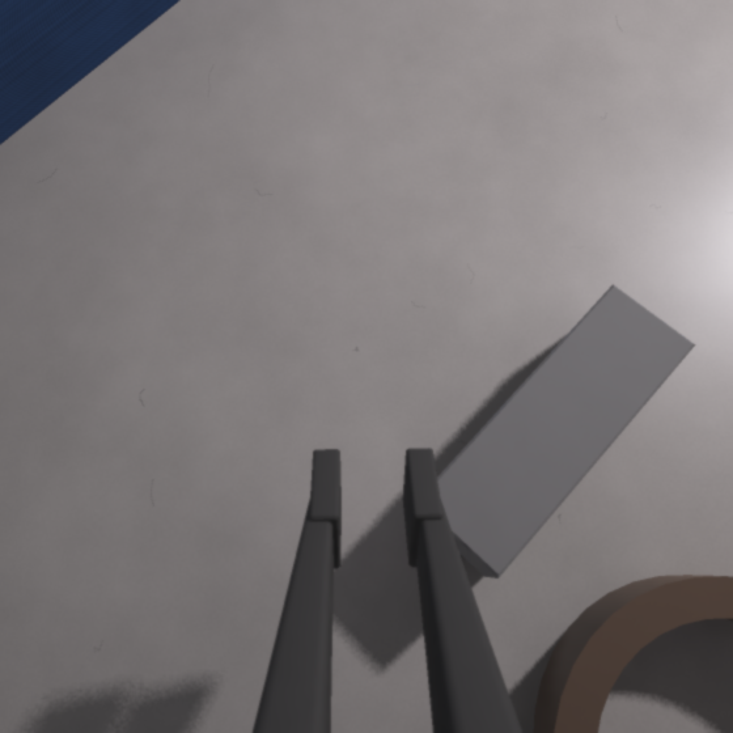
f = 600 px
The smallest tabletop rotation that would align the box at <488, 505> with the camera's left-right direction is 46 degrees.
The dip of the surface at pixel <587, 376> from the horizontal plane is 0 degrees.
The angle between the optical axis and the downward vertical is 19 degrees.
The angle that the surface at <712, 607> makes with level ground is 0 degrees.
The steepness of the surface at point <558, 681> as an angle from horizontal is 90 degrees.
